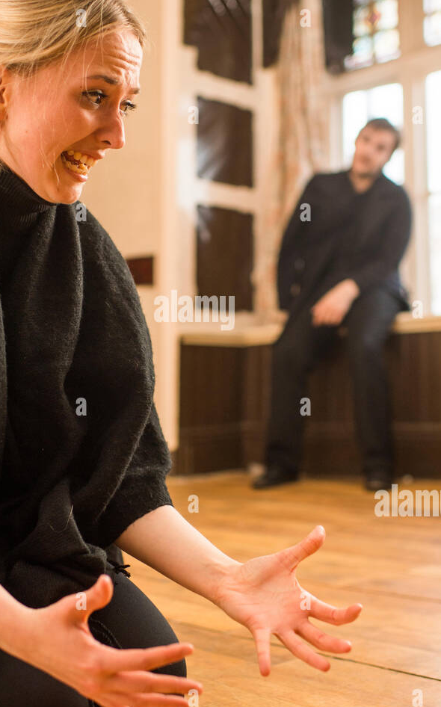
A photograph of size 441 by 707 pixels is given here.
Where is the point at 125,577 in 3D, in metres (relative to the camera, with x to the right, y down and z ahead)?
(-0.12, 0.29, 1.15)

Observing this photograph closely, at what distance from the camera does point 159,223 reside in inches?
162

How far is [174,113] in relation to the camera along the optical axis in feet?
13.7

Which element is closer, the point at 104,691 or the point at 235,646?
the point at 104,691

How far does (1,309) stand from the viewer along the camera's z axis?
0.96 m

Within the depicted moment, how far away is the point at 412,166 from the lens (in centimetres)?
451

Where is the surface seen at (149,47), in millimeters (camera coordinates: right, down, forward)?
(-90, -390, 1141)

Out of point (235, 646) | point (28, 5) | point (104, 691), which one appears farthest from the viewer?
point (235, 646)

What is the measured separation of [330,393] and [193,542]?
308cm

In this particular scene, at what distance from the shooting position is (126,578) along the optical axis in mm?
1137

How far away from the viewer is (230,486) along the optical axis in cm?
380

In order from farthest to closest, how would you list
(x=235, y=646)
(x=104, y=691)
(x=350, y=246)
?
(x=350, y=246), (x=235, y=646), (x=104, y=691)

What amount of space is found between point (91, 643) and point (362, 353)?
3.04 meters

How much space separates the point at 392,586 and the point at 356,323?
1.97 metres

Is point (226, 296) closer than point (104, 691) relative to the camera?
No

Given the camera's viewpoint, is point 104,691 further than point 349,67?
No

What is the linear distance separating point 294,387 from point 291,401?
0.06 meters

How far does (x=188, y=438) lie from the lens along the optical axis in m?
4.13

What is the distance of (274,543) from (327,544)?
146 mm

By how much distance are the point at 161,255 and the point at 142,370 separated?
3.07 metres

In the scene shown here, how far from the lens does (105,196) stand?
171 inches

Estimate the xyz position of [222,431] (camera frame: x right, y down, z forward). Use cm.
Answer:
(1, 37, 429)

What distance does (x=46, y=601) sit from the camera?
3.10 ft
